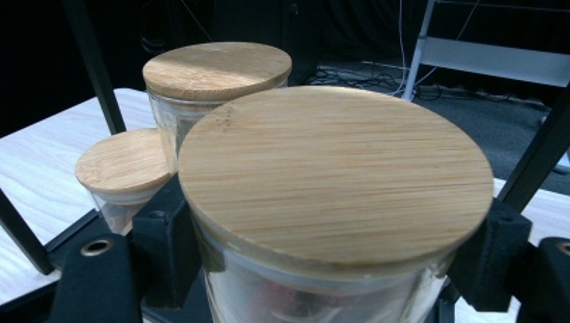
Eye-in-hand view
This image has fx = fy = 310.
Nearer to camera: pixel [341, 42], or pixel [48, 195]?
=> pixel [48, 195]
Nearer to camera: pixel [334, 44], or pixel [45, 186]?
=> pixel [45, 186]
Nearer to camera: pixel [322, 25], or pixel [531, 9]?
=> pixel [531, 9]
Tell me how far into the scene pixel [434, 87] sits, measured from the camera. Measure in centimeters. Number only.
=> 195
